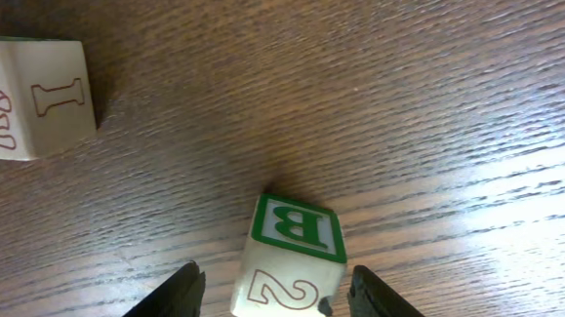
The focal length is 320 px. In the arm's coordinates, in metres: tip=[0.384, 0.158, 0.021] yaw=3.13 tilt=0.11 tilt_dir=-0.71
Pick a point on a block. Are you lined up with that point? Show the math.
Block: pixel (293, 267)
Spot straight below the gripper: (273, 281)
Gap right in the image ≈ 0.005 m
Gap up in the image ≈ 0.007 m
Image right, in the arm's axes = (cos(yaw), sin(yaw)) = (cos(3.13), sin(3.13)) = (-1.000, 0.012)
Image up, in the arm's axes = (-sin(yaw), cos(yaw)) = (-0.012, -1.000)
Move = gap right × image right + gap up × image up = 0.005 × (-1.000, 0.012) + 0.007 × (-0.012, -1.000) = (-0.005, -0.007) m
New position = tip + move = (0.384, 0.158) + (-0.005, -0.007) = (0.379, 0.151) m
Length of the move = √((-0.005)² + (-0.007)²) = 0.009 m
Lined up (within 0.02 m)? 0.009 < 0.02, so yes
